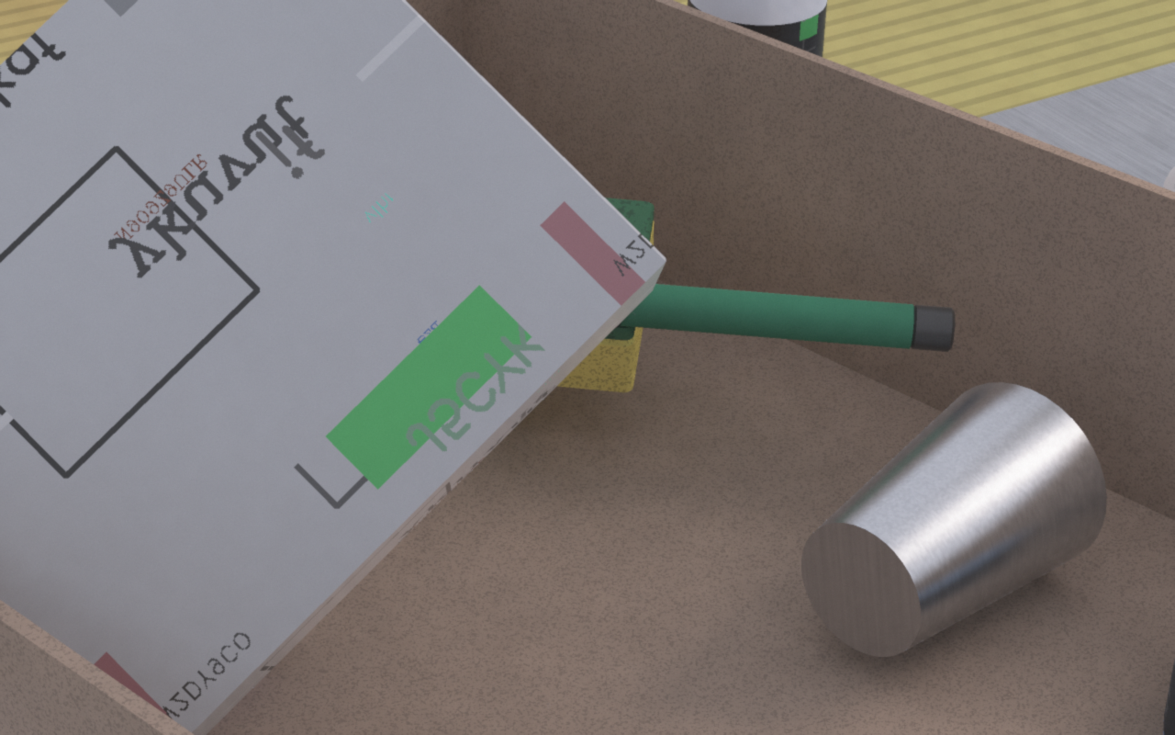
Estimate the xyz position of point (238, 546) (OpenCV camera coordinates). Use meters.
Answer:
(-0.096, 0.049, 0.690)

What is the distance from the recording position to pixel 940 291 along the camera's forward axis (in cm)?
89.6

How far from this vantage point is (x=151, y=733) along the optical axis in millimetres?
581

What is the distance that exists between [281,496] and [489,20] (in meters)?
0.36

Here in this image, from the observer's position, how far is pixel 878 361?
0.93m

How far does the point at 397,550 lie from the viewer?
837mm

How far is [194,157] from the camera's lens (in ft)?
2.30

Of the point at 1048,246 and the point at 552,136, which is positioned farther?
the point at 552,136

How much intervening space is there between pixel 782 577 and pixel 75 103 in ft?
0.93

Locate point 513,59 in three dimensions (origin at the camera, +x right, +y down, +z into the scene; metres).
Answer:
(-0.030, -0.123, 1.003)

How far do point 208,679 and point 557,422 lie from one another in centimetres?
24.8

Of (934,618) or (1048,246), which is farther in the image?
(1048,246)

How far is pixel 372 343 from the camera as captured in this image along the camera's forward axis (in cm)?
69.8

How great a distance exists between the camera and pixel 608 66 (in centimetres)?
96.8

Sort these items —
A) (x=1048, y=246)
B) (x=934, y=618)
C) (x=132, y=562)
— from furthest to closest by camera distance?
(x=1048, y=246), (x=934, y=618), (x=132, y=562)

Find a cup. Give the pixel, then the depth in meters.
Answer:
(956,521), 0.768 meters

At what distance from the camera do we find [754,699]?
2.546ft

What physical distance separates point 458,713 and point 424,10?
33.7 cm
